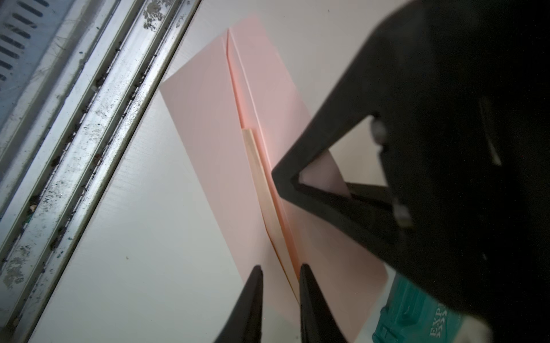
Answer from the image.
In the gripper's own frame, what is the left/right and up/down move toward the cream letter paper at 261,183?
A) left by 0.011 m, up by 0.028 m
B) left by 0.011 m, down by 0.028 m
A)
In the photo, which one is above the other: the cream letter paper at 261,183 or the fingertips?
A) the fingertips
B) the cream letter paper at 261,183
B)
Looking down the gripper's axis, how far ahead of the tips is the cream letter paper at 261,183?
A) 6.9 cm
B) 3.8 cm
B)
